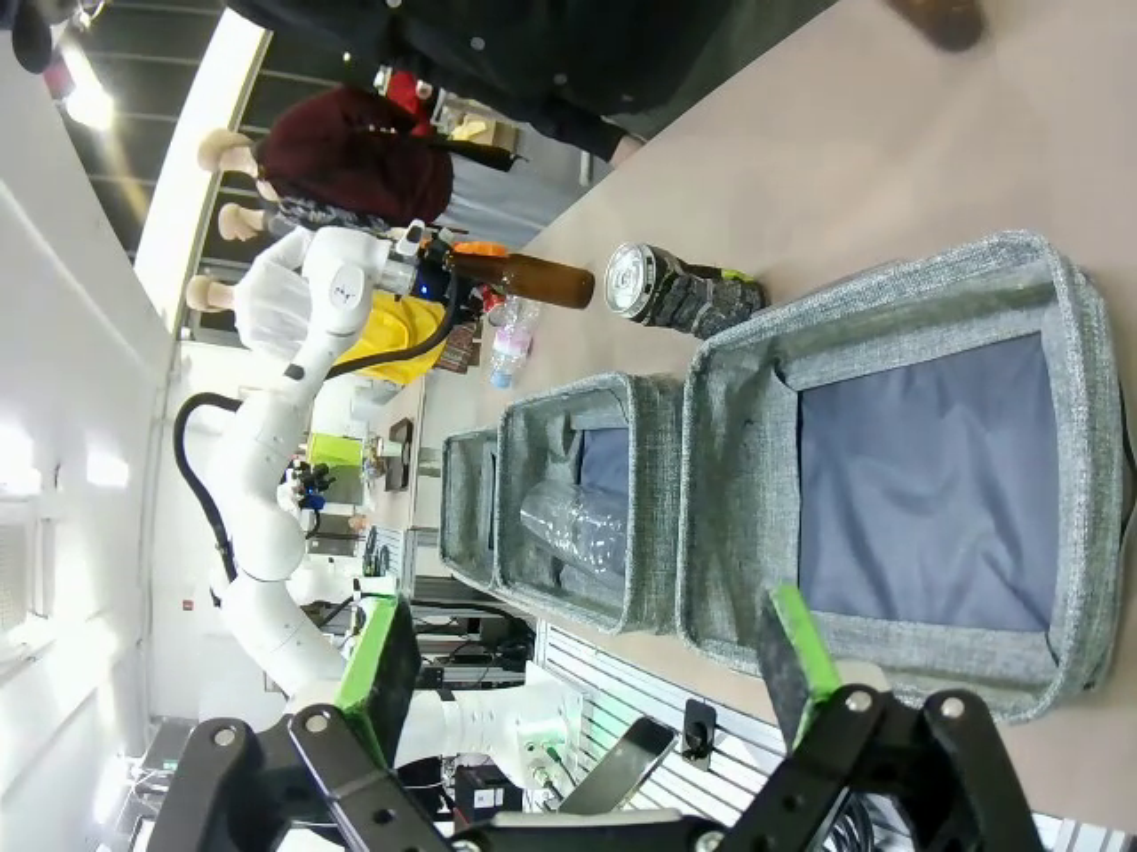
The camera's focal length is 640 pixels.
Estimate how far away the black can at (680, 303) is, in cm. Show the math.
Real span ≈ 5.2 cm
Edge pixels: (673, 329), (693, 265)
Apparent span = √((693 − 673)² + (329 − 265)²) = 67 px
Distance from the camera = focal length × real span / apparent span = 640 × 5.2 / 67 = 49.7 cm
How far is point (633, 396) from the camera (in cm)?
50.7
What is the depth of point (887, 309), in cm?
32.7
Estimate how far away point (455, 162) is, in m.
2.034
